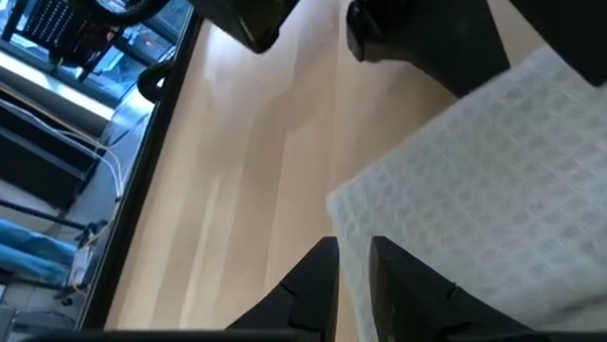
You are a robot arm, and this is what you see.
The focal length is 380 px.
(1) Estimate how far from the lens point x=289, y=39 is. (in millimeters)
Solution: approx. 359 millimeters
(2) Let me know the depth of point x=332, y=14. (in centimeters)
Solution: approx. 32.0 centimeters
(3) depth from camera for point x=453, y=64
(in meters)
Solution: approx. 0.178 meters
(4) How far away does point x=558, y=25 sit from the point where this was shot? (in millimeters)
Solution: approx. 107 millimeters
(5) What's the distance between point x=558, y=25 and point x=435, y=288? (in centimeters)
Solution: approx. 8.7 centimeters
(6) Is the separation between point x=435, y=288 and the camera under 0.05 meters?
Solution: no
